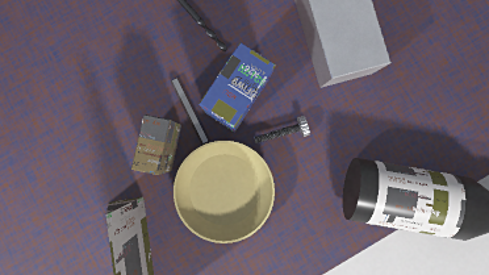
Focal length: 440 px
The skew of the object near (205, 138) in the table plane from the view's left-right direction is 63°.
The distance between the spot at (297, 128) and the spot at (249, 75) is 9.2 cm.
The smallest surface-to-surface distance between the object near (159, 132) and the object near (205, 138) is 0.9 cm.
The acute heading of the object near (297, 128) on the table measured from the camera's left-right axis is 16°.
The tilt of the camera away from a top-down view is 2°.
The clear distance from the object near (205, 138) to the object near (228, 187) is 0.8 cm.
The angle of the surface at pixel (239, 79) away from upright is 90°.
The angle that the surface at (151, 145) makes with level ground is 0°.
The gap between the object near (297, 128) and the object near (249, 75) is 1.7 cm.
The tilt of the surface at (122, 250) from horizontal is 90°.
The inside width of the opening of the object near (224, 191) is 8.5 cm.
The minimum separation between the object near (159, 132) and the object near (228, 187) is 0.8 cm.
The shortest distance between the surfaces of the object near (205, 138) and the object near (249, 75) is 0.7 cm.
